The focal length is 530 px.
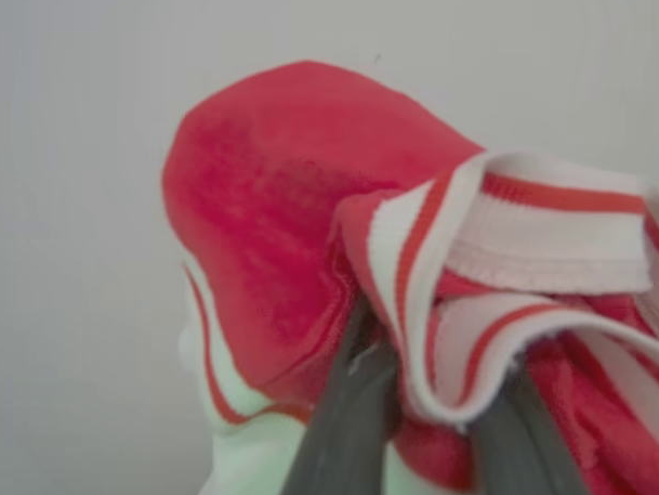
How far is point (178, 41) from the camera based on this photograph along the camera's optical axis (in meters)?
0.44

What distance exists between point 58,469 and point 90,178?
396 millimetres

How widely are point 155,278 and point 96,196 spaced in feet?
0.32

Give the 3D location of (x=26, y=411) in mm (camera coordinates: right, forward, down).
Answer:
(-339, 675, 184)

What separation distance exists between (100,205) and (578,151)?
446 millimetres

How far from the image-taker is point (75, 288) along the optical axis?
57.6cm

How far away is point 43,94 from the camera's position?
47.4 centimetres

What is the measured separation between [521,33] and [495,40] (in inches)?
0.91

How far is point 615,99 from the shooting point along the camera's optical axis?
432mm

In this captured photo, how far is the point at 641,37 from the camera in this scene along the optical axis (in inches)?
15.85

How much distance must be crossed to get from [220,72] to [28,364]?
39.6 cm

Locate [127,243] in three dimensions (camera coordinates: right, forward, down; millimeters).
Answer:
(-189, 544, -6)

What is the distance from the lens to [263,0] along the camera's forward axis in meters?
0.42

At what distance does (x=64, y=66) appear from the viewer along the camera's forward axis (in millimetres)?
462

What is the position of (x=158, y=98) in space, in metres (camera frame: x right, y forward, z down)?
(-0.144, 0.470, -0.128)

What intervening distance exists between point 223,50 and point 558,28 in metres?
0.28

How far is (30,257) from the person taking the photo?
55.8cm

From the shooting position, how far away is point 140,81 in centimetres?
46.4
